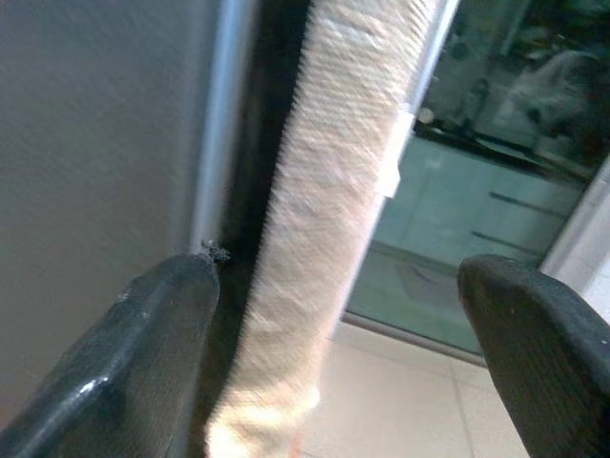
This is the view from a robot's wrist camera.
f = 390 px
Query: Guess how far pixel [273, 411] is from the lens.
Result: 13.4 cm
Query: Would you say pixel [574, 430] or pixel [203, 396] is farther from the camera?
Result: Pixel [203, 396]
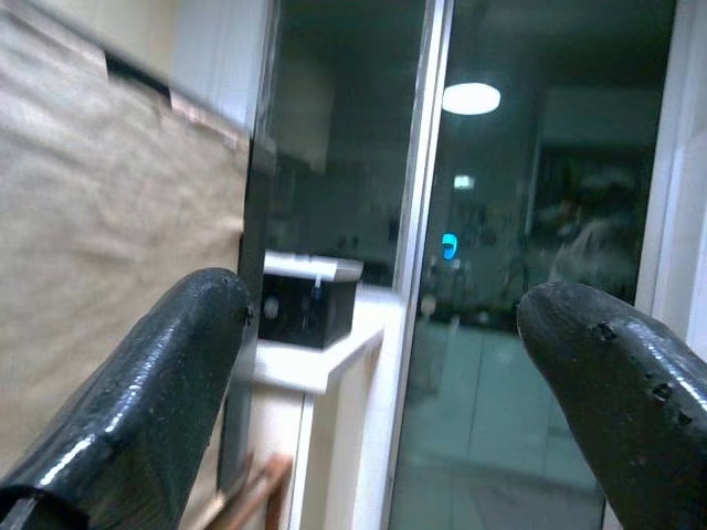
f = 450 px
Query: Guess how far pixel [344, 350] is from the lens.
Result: 81.5 cm
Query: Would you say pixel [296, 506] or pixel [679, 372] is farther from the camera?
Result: Pixel [296, 506]
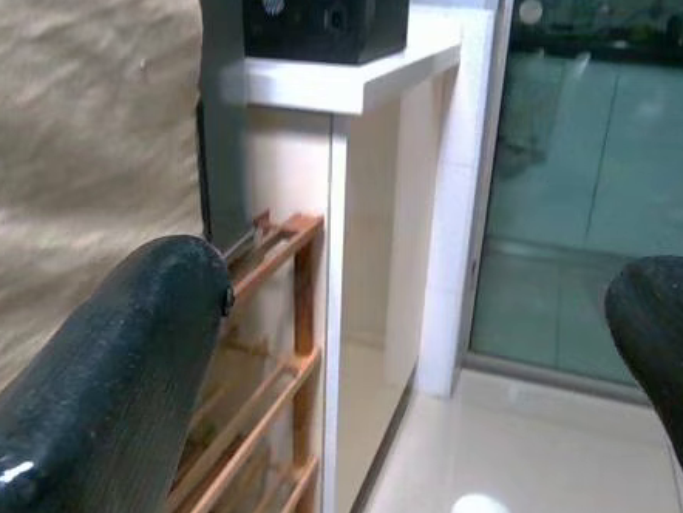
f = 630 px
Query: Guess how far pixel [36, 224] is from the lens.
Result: 33.7 cm
